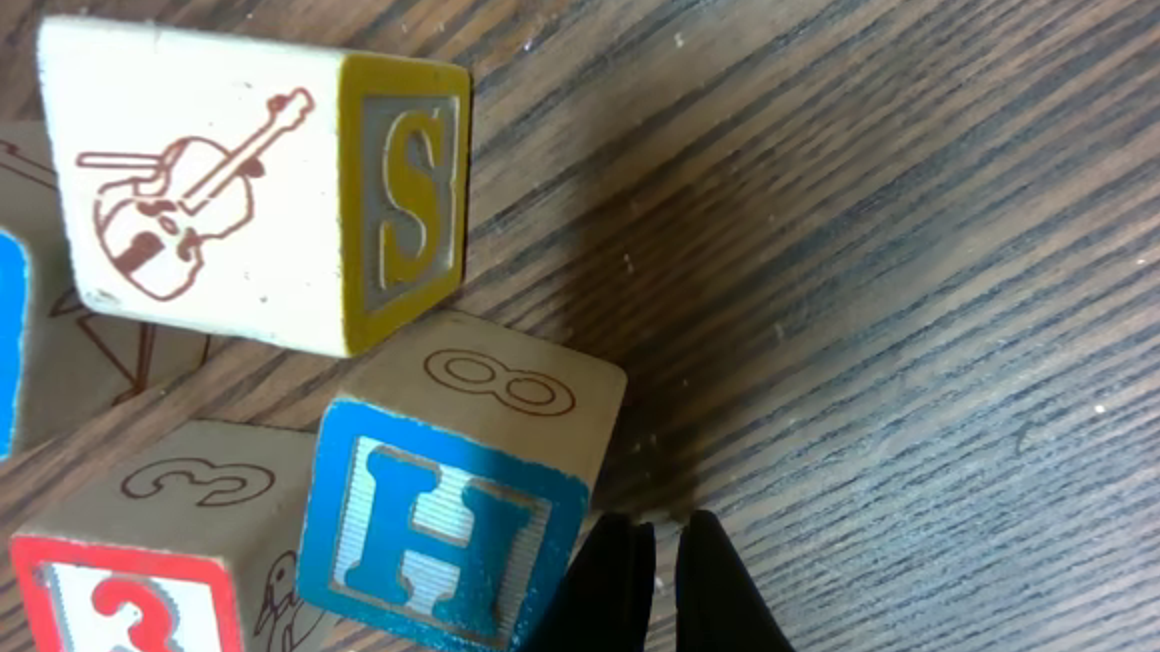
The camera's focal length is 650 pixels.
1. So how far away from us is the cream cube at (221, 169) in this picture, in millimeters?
About 61 millimeters.
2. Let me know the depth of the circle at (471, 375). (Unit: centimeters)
The camera is 8.1 centimeters from the circle at (471, 375).
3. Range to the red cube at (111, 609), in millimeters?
Depth: 82 millimeters.
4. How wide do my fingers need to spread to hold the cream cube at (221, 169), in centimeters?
3.0 centimeters or so.
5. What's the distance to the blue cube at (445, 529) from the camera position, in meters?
The blue cube at (445, 529) sits about 0.072 meters away.
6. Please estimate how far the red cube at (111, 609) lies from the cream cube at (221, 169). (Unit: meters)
Roughly 0.062 meters.
